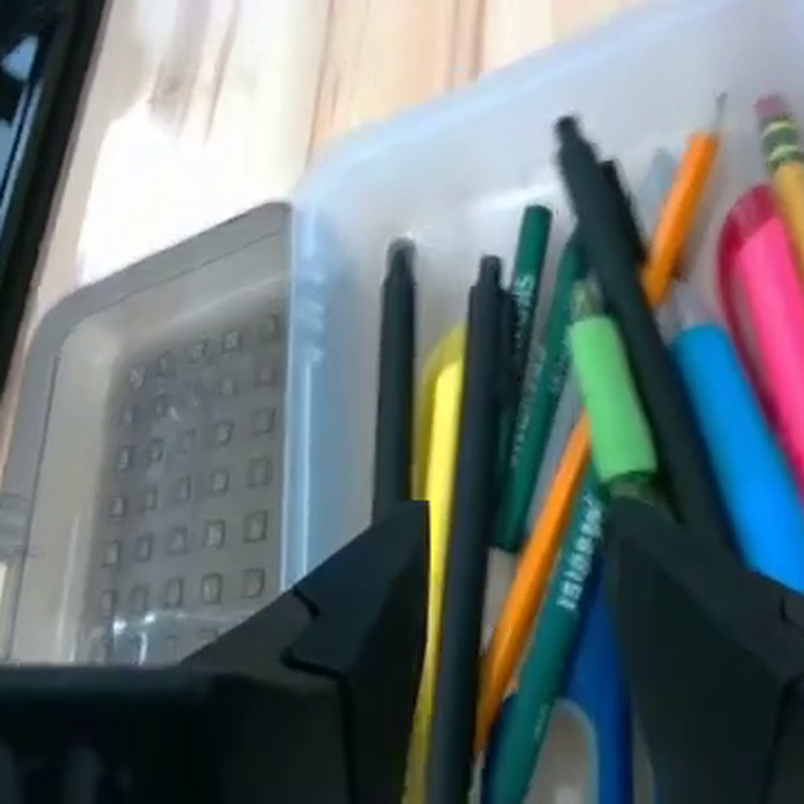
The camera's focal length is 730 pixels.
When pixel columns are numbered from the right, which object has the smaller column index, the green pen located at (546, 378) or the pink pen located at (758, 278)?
the pink pen
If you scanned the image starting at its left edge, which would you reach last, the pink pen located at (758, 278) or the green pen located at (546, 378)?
the pink pen
